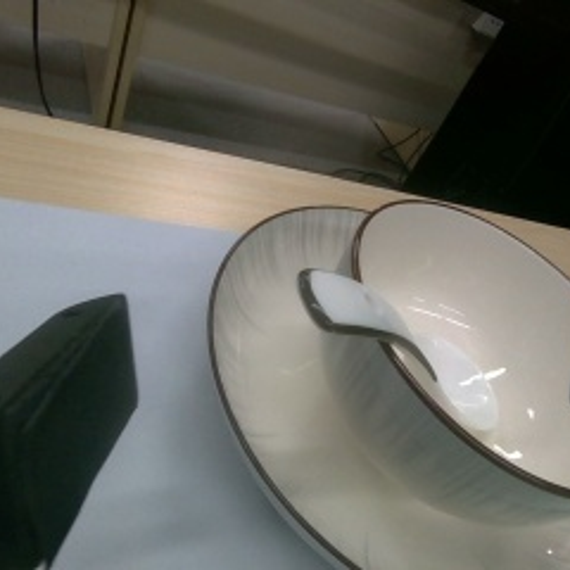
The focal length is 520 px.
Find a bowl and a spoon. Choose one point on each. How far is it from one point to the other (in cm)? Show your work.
Bowl: at (480, 298), depth ≈ 21.0 cm
Spoon: at (347, 309), depth ≈ 11.5 cm
Difference in the image plane ≈ 6.2 cm
Depth difference = 21.0 - 11.5 = 9.5 cm
Straight-line distance = √(difference in the image plane² + depth difference²) = √(6.2² + 9.5²) = 11.3 cm
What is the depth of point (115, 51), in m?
1.253
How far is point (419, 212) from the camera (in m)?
0.198
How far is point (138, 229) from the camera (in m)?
0.232
